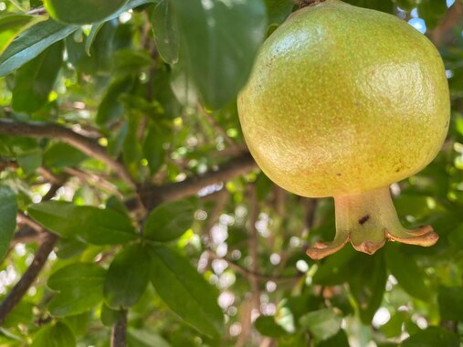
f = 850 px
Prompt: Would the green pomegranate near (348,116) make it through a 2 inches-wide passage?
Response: No

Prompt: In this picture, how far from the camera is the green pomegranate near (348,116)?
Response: Roughly 11.9 inches

